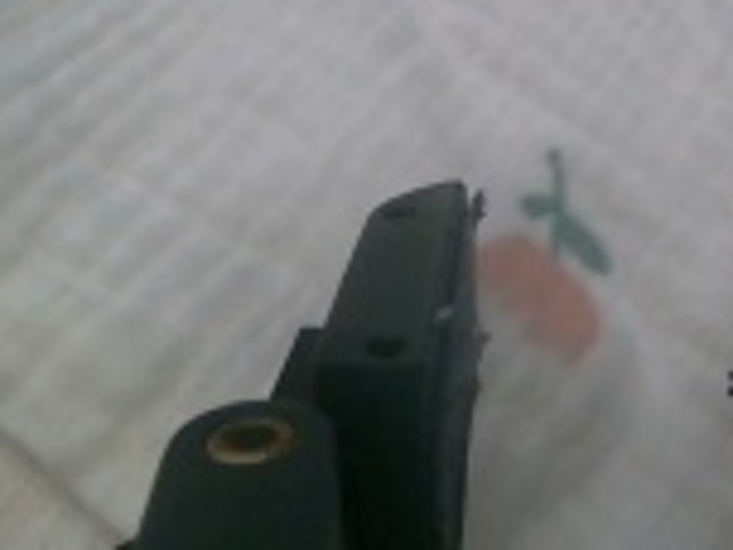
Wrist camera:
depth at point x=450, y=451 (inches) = 3.3
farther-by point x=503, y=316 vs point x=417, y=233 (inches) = 1.6
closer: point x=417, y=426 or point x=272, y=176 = point x=417, y=426
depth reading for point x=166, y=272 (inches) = 5.1
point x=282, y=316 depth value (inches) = 5.1
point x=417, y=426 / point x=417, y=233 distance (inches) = 0.9
